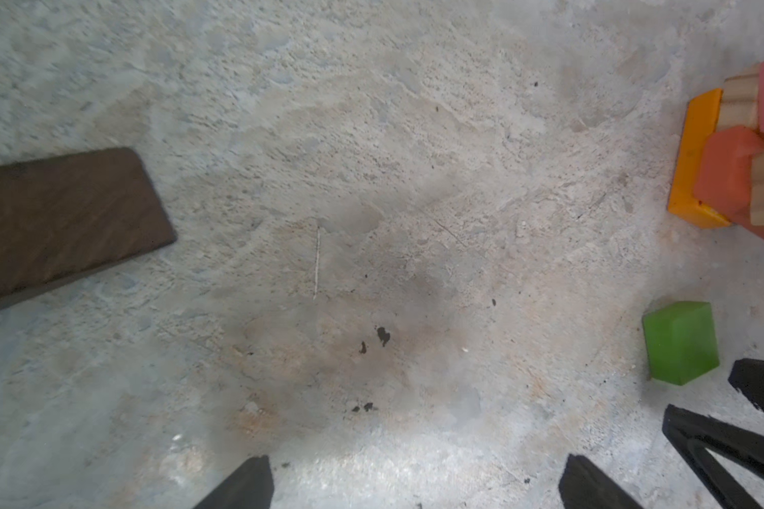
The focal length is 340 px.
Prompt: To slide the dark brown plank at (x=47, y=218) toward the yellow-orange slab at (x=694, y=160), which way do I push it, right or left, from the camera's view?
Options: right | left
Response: right

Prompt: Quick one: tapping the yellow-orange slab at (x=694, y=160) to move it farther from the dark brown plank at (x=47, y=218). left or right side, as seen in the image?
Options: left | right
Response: left

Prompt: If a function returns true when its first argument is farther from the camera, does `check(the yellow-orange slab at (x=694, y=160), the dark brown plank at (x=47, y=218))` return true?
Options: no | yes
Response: yes

